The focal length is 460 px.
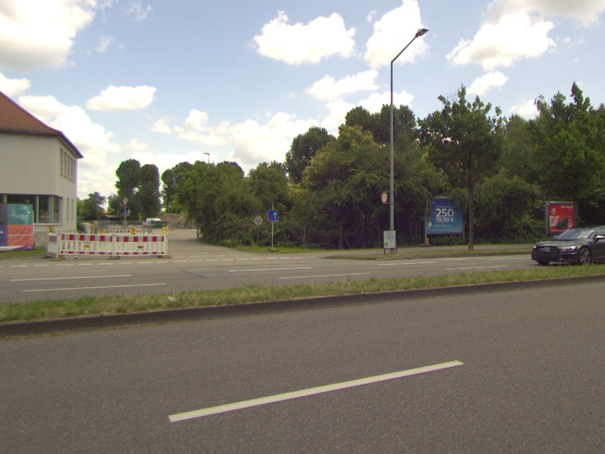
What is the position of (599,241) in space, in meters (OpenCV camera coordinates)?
(11.13, 0.53, 16.48)

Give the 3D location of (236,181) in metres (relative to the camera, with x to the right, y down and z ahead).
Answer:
(-5.33, -3.58, 38.64)

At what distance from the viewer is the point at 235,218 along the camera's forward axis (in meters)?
35.8

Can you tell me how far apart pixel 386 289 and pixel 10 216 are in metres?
26.1

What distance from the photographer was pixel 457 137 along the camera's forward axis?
27.3m

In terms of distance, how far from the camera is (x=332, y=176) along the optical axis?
33.2 m

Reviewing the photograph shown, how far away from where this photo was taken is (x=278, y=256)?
20.2m

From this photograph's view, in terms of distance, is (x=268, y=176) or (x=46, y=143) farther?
(x=268, y=176)

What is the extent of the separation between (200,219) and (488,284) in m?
41.5

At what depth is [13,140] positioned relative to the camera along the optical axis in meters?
36.0

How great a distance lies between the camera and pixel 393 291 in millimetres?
8061

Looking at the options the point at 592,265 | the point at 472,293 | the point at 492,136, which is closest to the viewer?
the point at 472,293

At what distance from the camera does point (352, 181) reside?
30.6 metres

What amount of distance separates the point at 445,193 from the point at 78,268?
90.1 ft

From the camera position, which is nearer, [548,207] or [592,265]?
[592,265]

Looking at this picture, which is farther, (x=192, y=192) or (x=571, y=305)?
(x=192, y=192)

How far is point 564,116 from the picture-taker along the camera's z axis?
3053cm

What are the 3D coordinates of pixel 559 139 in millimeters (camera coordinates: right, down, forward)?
(16783, -5472, 28743)

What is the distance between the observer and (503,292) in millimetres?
8408

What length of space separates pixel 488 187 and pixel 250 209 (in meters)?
19.2

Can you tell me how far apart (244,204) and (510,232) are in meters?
22.8

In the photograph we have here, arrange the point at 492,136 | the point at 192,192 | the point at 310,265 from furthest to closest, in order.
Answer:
the point at 192,192
the point at 492,136
the point at 310,265

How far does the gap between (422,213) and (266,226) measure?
1110 centimetres
